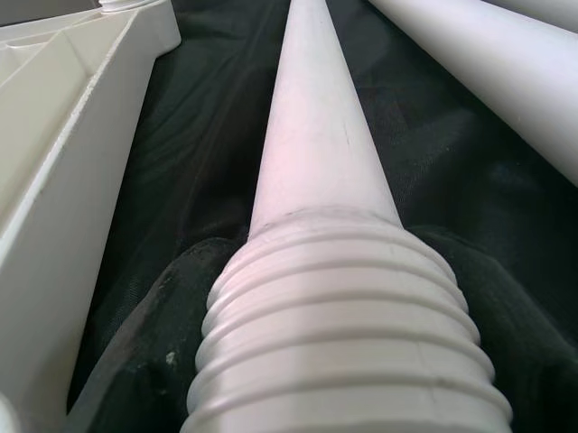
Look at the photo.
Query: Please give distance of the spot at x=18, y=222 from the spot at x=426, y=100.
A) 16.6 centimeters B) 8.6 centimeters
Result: A
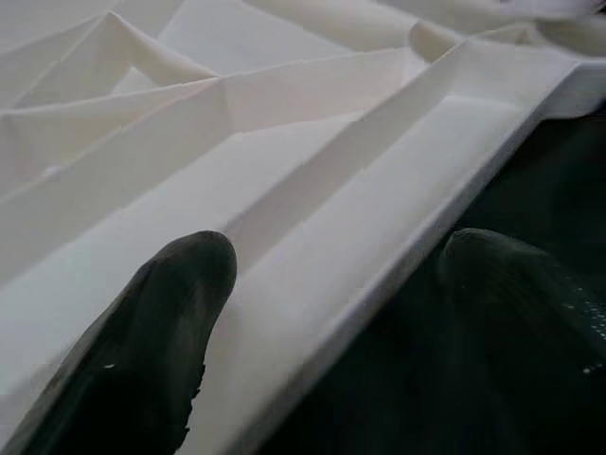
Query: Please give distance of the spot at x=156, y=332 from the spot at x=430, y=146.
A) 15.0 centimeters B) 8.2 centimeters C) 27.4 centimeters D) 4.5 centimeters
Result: A
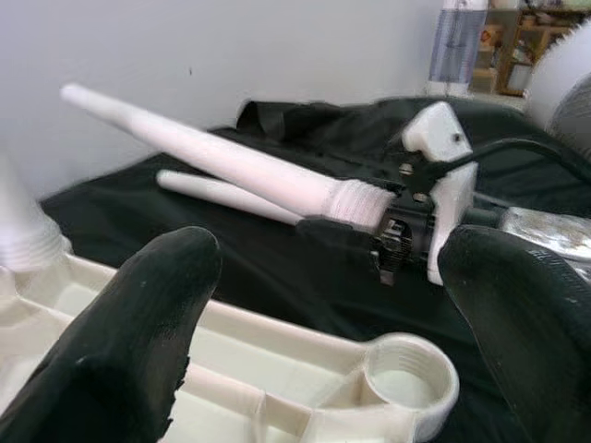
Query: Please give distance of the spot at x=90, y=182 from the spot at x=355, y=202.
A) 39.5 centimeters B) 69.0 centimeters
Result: A
